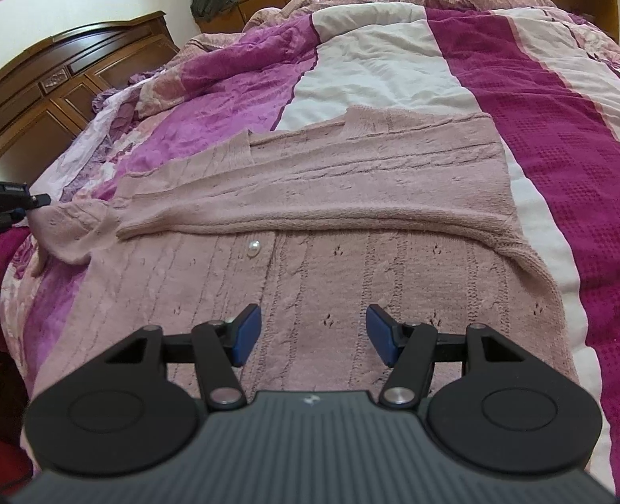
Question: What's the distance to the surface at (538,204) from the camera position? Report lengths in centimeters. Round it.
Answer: 18

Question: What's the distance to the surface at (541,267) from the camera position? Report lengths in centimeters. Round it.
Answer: 13

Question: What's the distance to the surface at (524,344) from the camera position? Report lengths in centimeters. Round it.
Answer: 13

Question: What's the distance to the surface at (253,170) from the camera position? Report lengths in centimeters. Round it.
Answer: 31

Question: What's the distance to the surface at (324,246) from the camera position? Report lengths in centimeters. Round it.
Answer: 22

